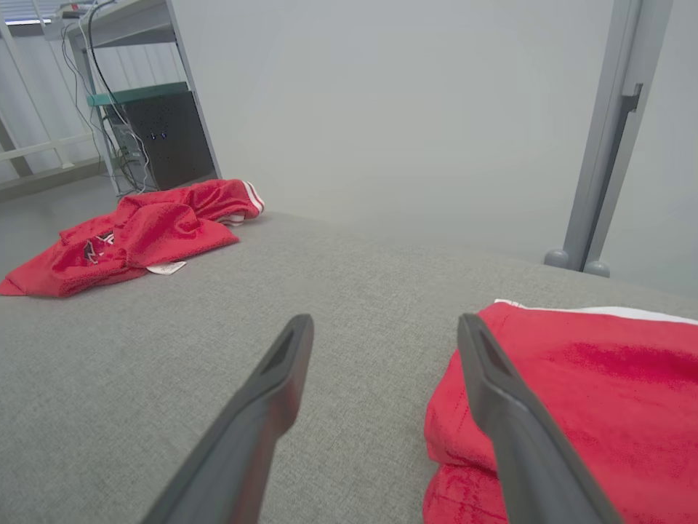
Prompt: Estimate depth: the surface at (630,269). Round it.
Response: Approximately 0.54 m

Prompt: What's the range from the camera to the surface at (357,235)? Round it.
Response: Approximately 0.46 m

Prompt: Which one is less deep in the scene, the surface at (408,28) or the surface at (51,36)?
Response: The surface at (408,28)

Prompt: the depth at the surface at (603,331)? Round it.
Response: Approximately 0.17 m

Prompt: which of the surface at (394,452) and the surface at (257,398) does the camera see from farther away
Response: The surface at (394,452)

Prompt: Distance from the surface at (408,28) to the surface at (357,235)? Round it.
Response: Approximately 0.41 m

